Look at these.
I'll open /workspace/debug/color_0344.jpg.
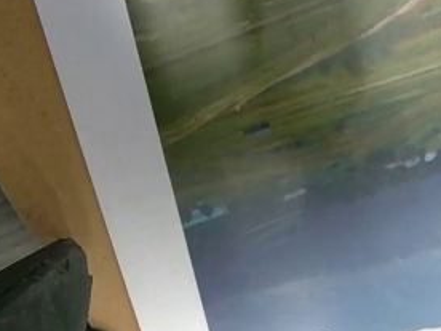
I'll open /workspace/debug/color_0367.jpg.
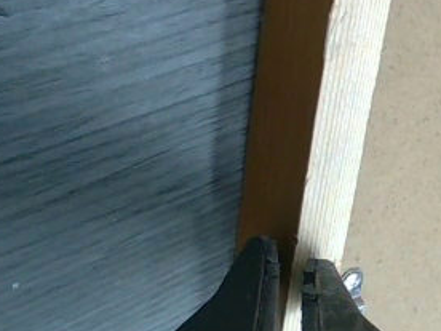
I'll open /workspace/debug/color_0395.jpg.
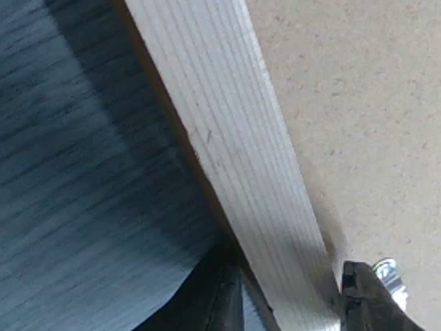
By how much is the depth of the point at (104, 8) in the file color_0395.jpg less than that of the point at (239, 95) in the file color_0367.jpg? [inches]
1.4
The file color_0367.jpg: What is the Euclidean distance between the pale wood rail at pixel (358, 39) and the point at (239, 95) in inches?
1.1
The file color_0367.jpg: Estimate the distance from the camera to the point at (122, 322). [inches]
6.0
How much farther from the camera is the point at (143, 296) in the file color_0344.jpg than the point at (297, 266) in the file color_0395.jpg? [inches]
1.3
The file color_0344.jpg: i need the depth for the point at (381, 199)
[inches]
6.9
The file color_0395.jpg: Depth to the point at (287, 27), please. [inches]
4.5
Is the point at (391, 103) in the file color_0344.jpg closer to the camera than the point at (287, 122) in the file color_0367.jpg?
Nope
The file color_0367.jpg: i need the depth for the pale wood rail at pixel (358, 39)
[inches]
5.0
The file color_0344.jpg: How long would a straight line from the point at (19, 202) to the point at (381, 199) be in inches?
3.4
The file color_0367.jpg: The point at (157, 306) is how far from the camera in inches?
6.1
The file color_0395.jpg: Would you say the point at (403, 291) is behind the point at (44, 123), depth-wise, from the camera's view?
Yep
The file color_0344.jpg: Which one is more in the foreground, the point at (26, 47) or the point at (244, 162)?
point at (26, 47)
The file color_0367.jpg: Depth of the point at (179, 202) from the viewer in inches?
5.8
